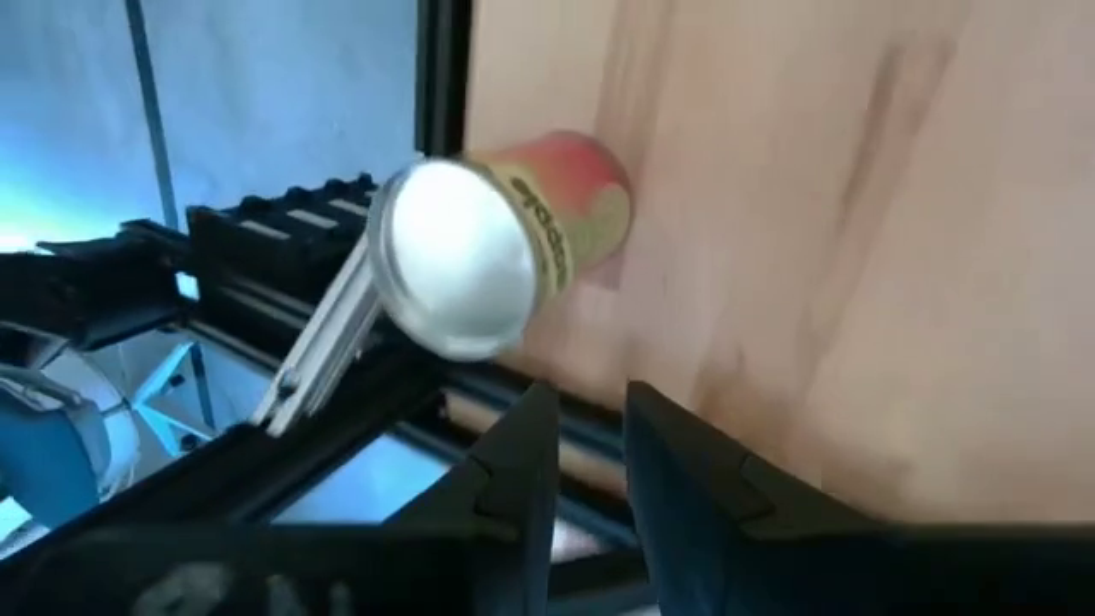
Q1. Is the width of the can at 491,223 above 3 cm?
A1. Yes

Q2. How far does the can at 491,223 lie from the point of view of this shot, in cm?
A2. The can at 491,223 sits about 17.0 cm away.

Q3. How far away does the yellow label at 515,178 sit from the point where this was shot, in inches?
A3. Its depth is about 6.8 in.

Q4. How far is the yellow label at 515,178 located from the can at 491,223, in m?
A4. I get 0.017 m.

